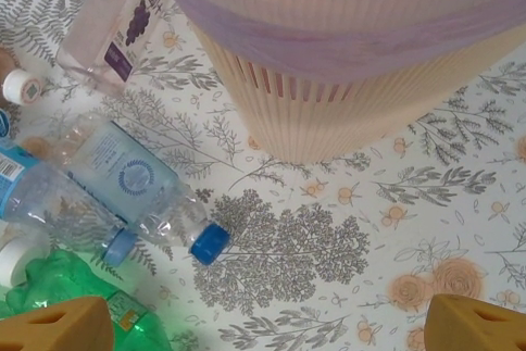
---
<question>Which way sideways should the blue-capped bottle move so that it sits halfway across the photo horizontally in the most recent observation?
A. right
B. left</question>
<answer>A</answer>
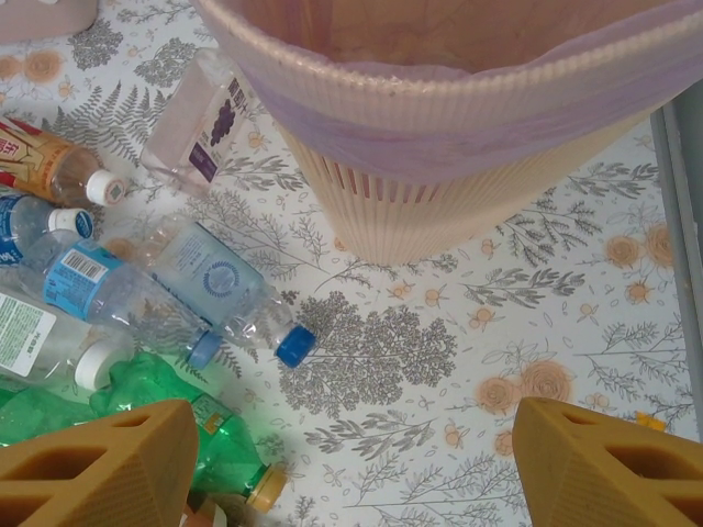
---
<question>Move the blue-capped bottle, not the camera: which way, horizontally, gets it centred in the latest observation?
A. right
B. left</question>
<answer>A</answer>
